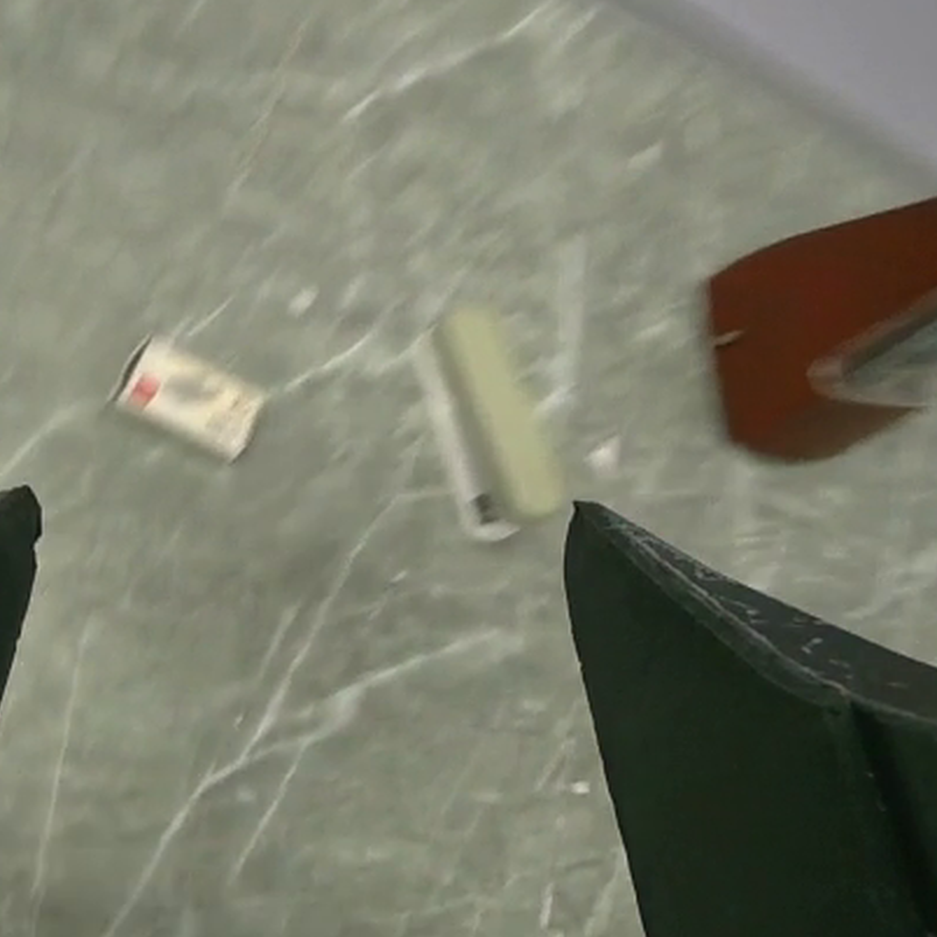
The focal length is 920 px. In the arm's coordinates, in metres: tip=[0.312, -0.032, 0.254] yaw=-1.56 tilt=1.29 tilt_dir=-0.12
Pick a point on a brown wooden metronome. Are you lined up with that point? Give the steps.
Brown wooden metronome: pixel (833, 320)
Where the gripper would land if lowered vertically: (81, 659)
Offset right in the image ≈ 0.331 m
Offset up in the image ≈ 0.169 m
Image right, in the arm's axes = (cos(yaw), sin(yaw)) = (cos(-1.56), sin(-1.56)) = (0.011, -1.000)
Image up, in the arm's axes = (-sin(yaw), cos(yaw)) = (1.000, 0.011)
Move = offset right × image right + offset up × image up = 0.331 × (0.011, -1.000) + 0.169 × (1.000, 0.011) = (0.173, -0.329) m
Goal = tip + move = (0.312, -0.032) + (0.173, -0.329) = (0.485, -0.361) m
Distance to move = √(0.173² + (-0.329)²) = 0.372 m
Lined up (within 0.02 m)? 0.372 ≥ 0.02, so no
